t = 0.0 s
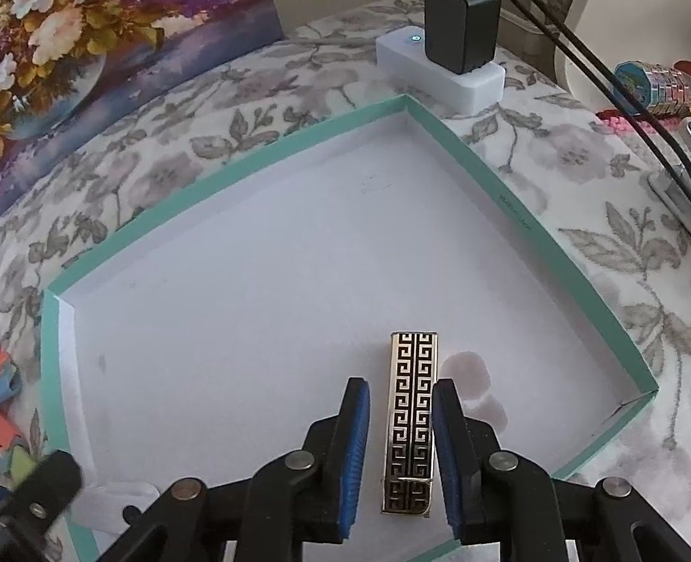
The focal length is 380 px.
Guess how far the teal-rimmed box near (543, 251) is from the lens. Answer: 0.170 m
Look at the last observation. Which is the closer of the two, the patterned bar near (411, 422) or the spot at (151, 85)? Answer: the patterned bar near (411, 422)
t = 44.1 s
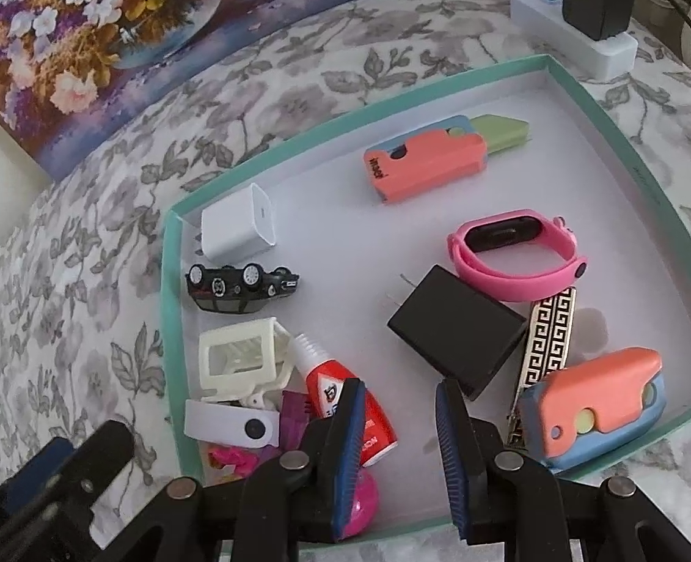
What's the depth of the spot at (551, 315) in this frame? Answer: 0.151 m
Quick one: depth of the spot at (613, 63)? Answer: 0.189 m
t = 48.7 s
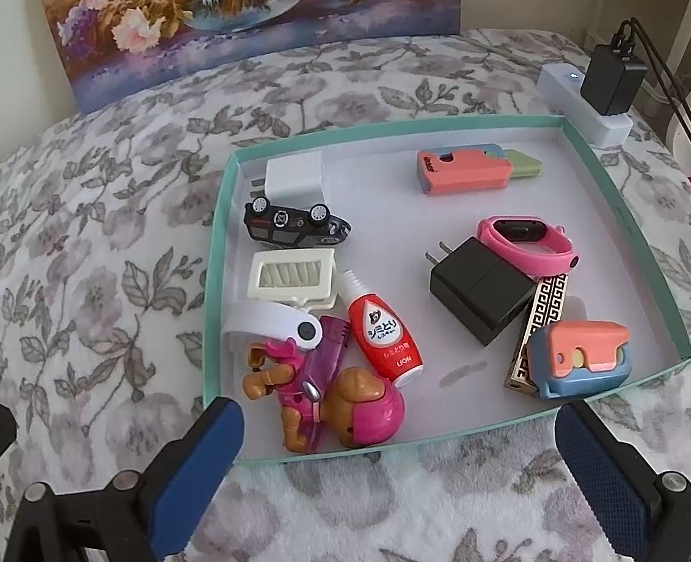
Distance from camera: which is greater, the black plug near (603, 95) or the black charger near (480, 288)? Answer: the black plug
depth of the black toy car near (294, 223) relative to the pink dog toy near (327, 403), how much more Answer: 0.061 m
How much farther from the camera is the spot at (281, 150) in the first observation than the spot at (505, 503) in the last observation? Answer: 0.062 m
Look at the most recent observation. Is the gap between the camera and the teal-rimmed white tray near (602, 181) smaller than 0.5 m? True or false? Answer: true
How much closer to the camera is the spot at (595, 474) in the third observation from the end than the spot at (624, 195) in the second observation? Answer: 0.041 m
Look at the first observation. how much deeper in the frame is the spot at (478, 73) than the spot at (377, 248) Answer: 0.034 m
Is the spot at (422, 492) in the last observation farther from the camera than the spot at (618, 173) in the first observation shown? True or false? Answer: false
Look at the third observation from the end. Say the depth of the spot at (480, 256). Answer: 0.192 m
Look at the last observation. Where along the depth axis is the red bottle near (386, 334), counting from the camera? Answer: 0.201 m
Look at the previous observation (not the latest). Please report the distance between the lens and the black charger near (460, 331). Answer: 0.153 m
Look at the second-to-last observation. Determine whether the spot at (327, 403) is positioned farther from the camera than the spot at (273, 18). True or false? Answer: false
